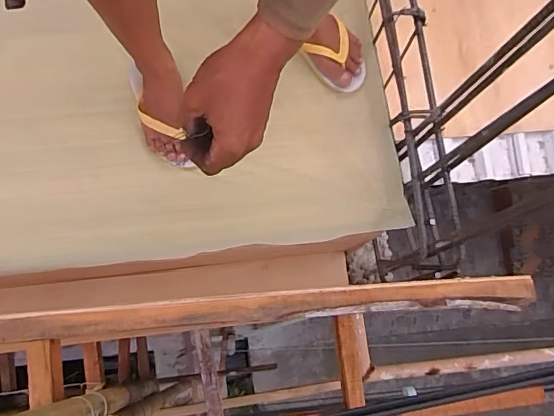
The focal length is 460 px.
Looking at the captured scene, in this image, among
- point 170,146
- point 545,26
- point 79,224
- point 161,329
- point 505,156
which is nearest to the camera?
point 545,26

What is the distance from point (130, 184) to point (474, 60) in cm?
193.3

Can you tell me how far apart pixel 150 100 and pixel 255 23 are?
0.564 m

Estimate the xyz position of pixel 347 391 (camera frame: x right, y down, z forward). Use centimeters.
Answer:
(17.1, 45.2, 112.3)

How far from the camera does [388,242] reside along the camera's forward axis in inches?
49.57

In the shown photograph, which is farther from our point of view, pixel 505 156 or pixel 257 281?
pixel 505 156

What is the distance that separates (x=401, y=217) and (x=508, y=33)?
6.058 feet

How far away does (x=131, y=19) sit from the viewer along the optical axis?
2.301 ft

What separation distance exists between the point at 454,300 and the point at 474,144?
253 millimetres

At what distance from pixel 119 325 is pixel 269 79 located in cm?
52.0

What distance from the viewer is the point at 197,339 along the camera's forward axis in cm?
109.1

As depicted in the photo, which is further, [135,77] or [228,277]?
[228,277]

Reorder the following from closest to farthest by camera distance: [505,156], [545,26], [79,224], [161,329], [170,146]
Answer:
[545,26] → [161,329] → [170,146] → [79,224] → [505,156]

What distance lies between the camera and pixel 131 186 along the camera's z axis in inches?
47.25

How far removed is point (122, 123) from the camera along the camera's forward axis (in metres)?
1.241

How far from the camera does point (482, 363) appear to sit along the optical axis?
7.041ft

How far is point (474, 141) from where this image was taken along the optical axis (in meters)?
0.754

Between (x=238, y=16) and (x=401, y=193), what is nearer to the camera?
(x=401, y=193)

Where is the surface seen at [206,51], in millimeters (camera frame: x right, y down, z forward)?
(-177, -380, 1155)

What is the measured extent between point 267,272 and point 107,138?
1.868 feet

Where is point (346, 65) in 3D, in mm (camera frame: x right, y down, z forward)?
(133, -282, 981)

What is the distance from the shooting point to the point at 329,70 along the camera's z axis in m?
0.973

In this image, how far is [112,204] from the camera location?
1.182 m
